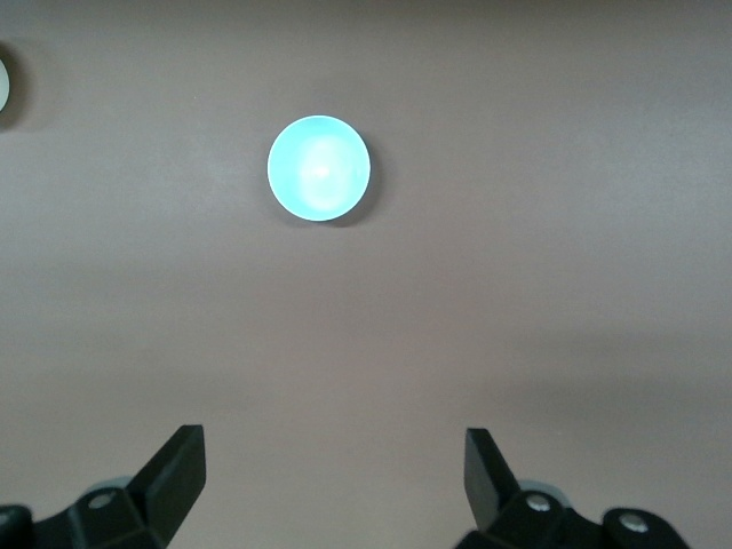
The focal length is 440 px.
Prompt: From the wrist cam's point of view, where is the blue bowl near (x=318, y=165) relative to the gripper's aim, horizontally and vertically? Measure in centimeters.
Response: Just 4.8 centimeters to the left and 15.2 centimeters up.

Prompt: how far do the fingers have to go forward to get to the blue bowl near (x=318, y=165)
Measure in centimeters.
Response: About 40.6 centimeters.

